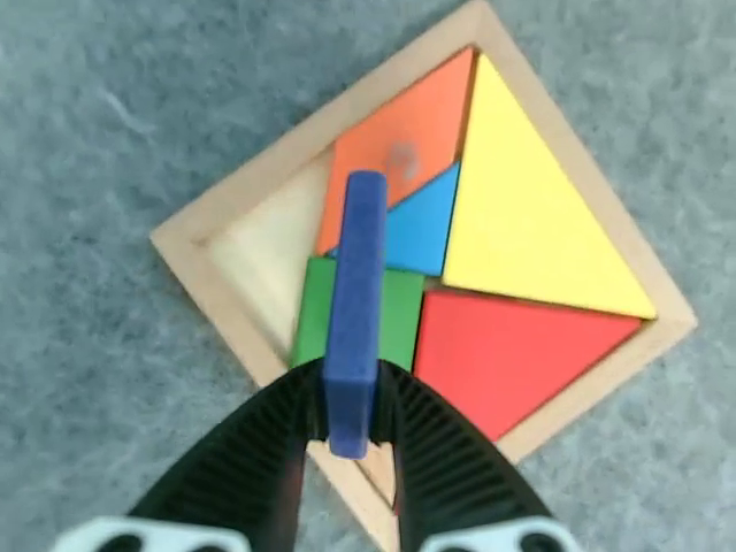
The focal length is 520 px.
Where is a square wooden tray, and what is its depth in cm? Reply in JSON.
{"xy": [238, 244], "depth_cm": 15.9}
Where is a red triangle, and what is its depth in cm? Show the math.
Position in the image: (497, 355)
Edge pixels: (514, 426), (533, 304)
Span in the image = √((533 − 514)² + (426 − 304)²) = 123 px
Real span ≈ 3.8 cm
Distance = focal length × real span ÷ span in the image = 520 × 3.8 ÷ 123 = 16.1 cm
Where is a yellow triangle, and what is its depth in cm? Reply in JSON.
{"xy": [527, 240], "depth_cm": 15.7}
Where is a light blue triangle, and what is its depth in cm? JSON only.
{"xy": [418, 223], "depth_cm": 15.4}
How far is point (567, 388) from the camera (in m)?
0.161
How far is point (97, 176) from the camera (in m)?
0.158
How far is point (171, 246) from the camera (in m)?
0.152
